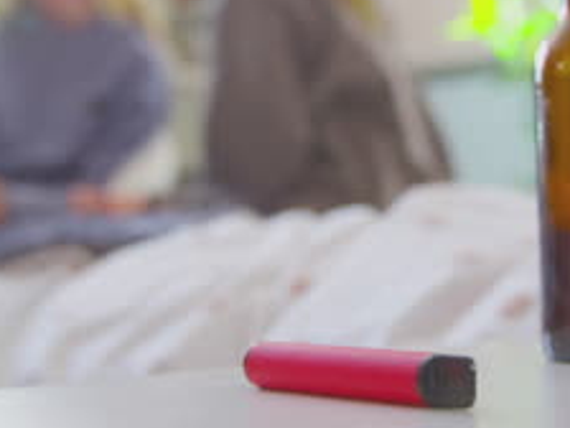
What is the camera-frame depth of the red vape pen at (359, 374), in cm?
48.3
